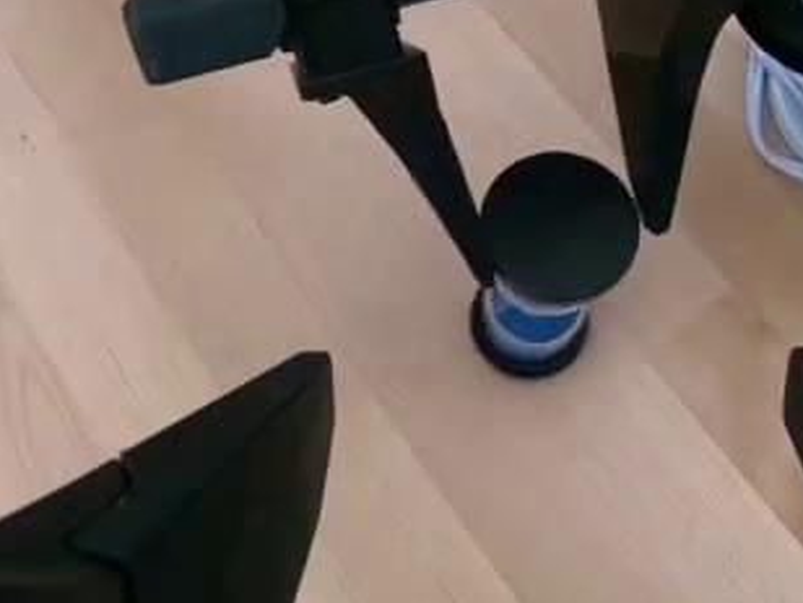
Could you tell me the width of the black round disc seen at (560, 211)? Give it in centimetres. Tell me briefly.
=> The physical width of the black round disc seen at (560, 211) comes out to 4.2 centimeters.
